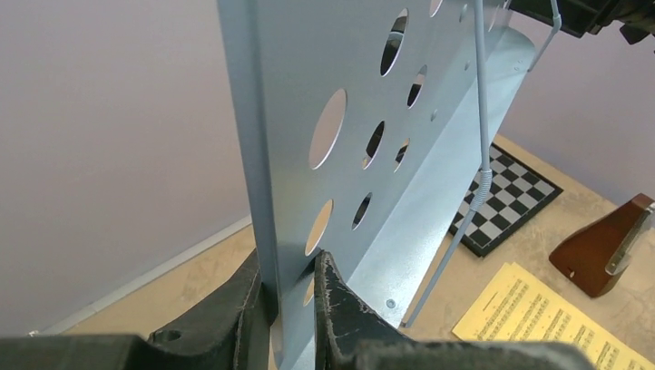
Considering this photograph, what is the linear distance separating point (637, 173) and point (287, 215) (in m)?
1.056

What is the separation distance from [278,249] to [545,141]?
1083 millimetres

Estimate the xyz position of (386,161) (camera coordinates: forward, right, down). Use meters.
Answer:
(0.183, 0.027, -0.011)

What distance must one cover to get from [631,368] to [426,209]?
681 mm

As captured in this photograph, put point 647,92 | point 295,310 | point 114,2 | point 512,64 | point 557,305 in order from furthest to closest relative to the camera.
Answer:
point 647,92 → point 557,305 → point 114,2 → point 512,64 → point 295,310

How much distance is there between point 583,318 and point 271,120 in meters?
0.839

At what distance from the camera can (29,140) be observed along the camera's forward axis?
1.484 ft

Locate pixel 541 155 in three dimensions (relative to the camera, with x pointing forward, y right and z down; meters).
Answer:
(1.040, 0.560, -0.077)

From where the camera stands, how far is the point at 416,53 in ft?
0.528

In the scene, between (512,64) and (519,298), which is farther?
(519,298)

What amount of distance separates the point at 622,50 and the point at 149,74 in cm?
90.6

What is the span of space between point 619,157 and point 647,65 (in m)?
0.206

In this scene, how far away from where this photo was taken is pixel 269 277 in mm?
112

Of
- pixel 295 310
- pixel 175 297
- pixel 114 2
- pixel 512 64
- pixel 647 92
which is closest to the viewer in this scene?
pixel 295 310

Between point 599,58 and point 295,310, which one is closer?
point 295,310

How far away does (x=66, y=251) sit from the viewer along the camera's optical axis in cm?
57.2

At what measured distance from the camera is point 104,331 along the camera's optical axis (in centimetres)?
61.4

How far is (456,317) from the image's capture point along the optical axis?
0.694 meters

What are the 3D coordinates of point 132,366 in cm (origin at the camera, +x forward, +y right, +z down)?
(3.4, -1.7, 1.6)

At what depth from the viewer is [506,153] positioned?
99.0 cm

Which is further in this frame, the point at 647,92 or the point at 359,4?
the point at 647,92

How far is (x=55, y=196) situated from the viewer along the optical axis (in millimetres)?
514

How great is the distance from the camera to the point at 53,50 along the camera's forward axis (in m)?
0.419
